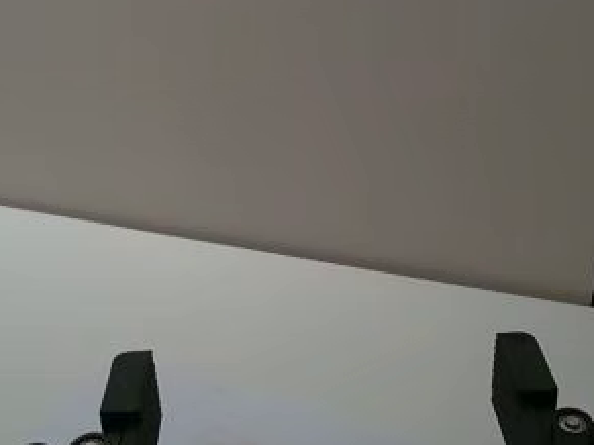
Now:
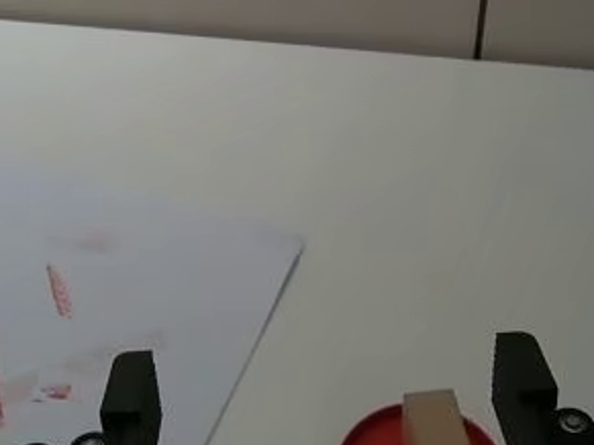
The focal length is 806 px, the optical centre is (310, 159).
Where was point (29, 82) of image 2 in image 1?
[175, 286]
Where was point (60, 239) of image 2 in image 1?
[208, 440]
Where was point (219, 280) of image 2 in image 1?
out of view
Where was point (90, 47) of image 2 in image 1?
[231, 260]
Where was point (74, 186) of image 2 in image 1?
[221, 390]
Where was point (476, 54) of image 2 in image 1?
out of view
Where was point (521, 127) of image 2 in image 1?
out of view
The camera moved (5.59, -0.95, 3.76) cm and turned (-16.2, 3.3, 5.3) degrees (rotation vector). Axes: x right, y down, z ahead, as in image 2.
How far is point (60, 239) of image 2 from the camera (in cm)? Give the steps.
In image 1: (208, 440)
Lens distortion: small
Without the rotation = (208, 440) rotated by (16.2, -3.3, -5.3) degrees = (182, 213)
Disparity in x = 182 - 60 = 122 px
Pixels from centre = 182 - 310 = -128 px
Depth = (focal length · move right - pixels from centre · move ahead) / disparity = (806 · 5.59 - (-128) · 3.76) / 122 = (4505.54 - (-481.28)) / 122 = 4986.82 / 122 = 40.9 cm
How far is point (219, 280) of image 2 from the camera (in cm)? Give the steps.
In image 1: out of view, so can't triangulate
Depth ≈ 38.3 cm
